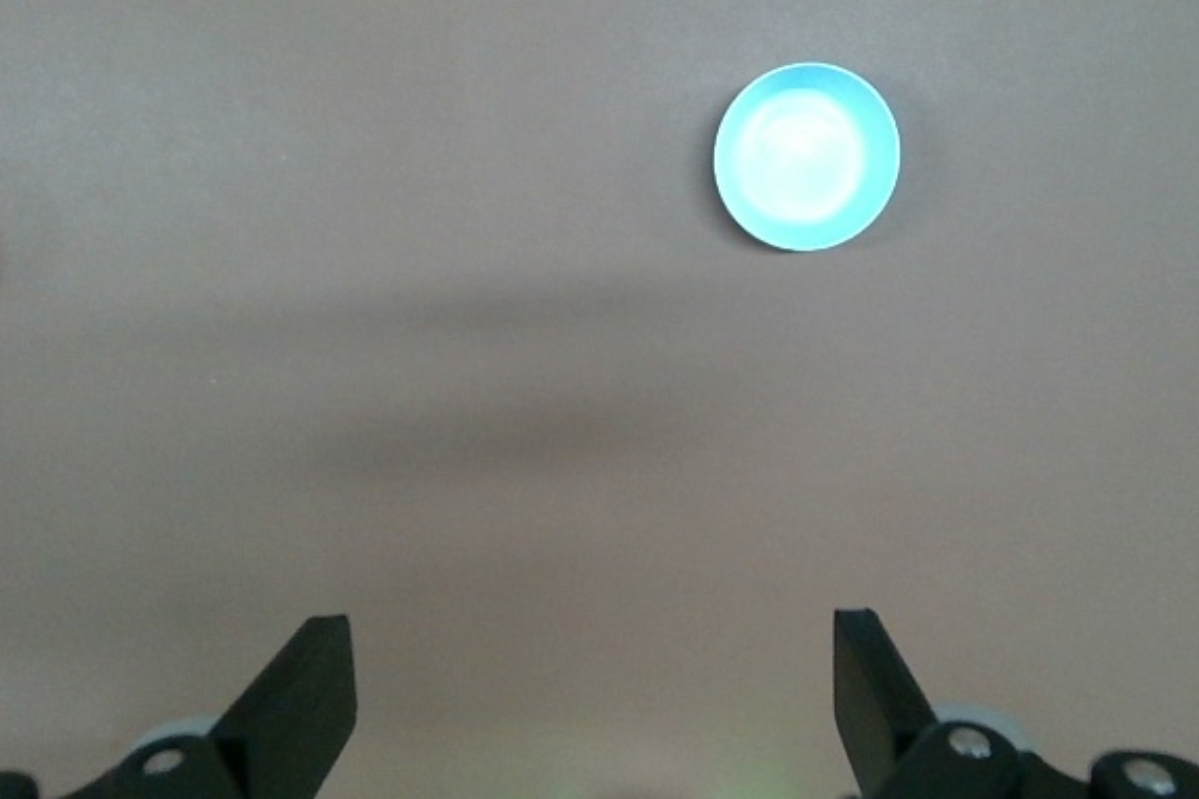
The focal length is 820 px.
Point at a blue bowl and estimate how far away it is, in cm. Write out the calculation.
Location: (808, 140)
Opposite edges: (807, 64), (807, 249)
Span in pixels = 249 - 64 = 185 px
True span: about 12.5 cm
Depth = focal length * true span / span in pixels = 820 * 12.5 / 185 = 55.4 cm
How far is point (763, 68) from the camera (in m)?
0.561
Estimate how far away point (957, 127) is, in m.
0.561
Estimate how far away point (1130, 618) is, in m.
0.624
